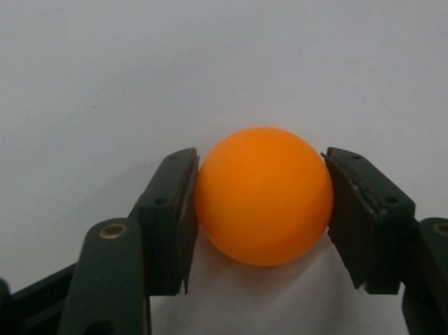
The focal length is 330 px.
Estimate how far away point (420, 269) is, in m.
0.062
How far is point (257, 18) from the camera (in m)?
0.161
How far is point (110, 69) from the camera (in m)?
0.140
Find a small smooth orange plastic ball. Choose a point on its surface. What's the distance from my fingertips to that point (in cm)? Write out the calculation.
Where the fingertips would meet: pixel (257, 176), depth ≈ 11.4 cm
Small smooth orange plastic ball: pixel (263, 194), depth ≈ 7.4 cm
Forward = object depth − fingertip depth = 7.4 − 11.4 = -4.0 cm
Right of the fingertips ≈ -0.2 cm
Down from the fingertips ≈ 0.2 cm
Distance = √(forward² + right² + down²) = √((-4.0)² + (-0.2)² + 0.2²) = 4.0 cm
